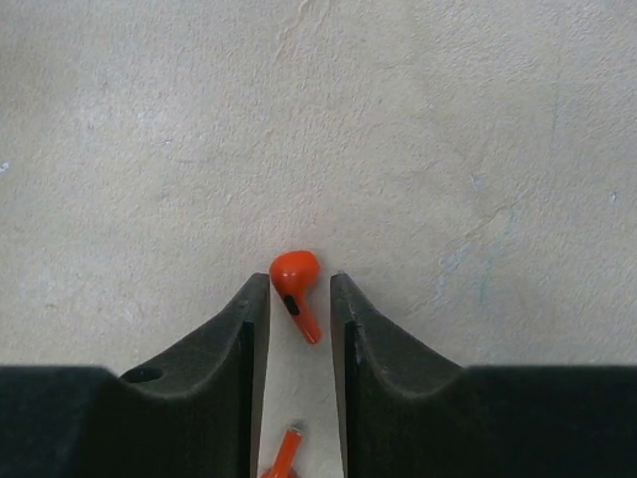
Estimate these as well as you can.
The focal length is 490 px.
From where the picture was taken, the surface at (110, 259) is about 16.1 centimeters away.
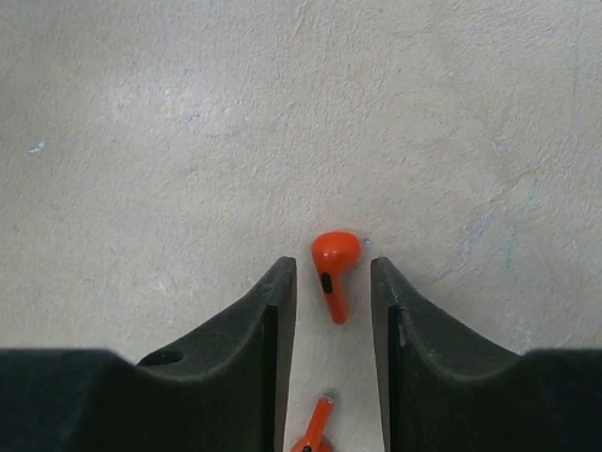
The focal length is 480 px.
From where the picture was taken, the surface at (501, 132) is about 15.1 centimeters away.
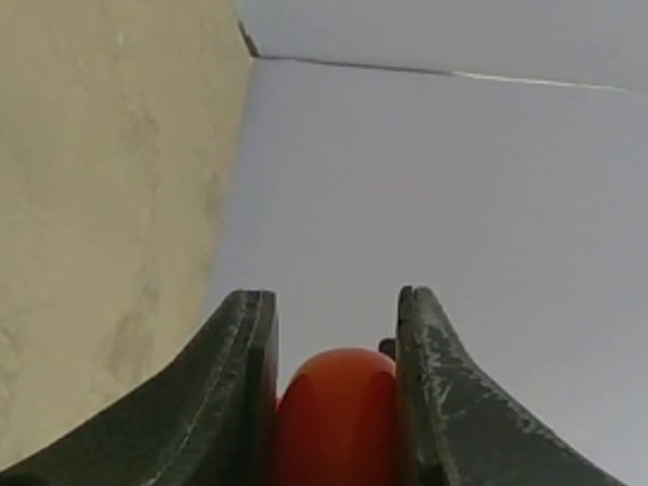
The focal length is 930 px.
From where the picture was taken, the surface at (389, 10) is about 78.4 centimeters away.
